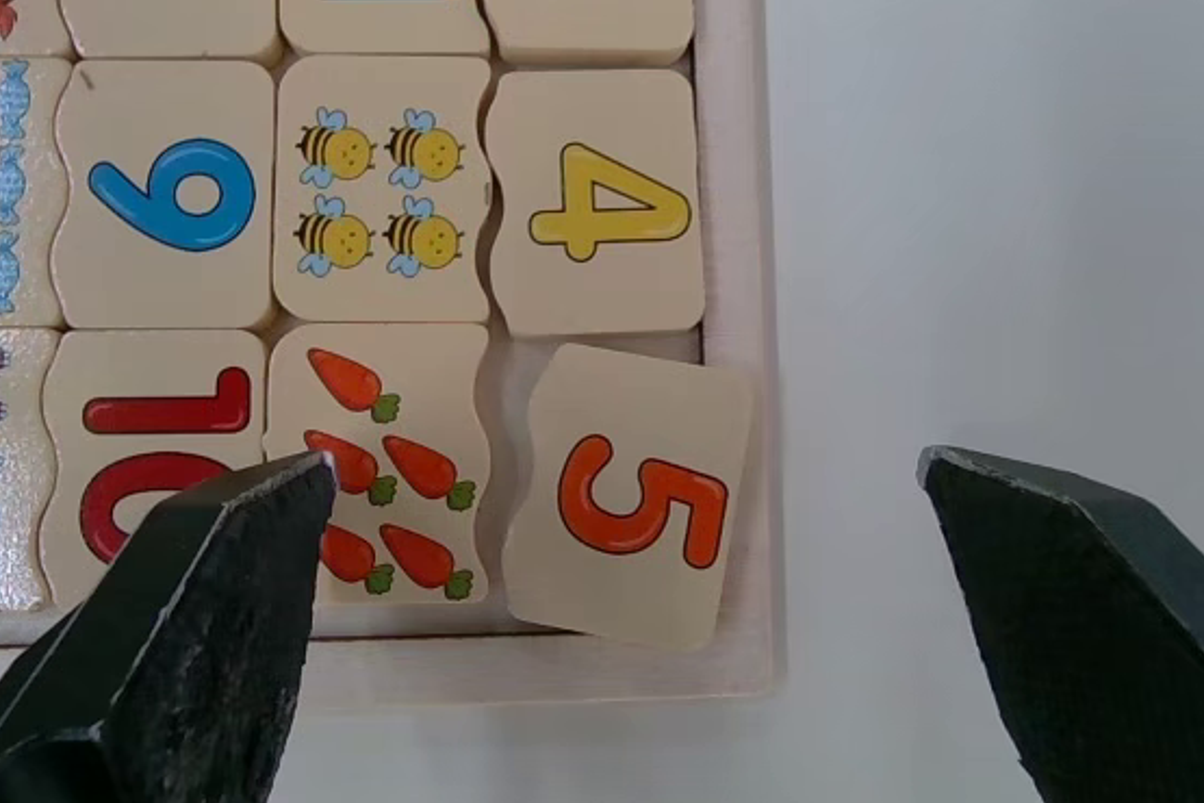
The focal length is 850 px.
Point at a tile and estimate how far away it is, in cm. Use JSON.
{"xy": [161, 246], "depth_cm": 10.7}
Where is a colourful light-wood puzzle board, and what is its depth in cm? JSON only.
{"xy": [595, 669], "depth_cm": 10.9}
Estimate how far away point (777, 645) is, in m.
0.110
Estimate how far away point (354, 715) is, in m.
0.108
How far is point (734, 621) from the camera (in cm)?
11.0
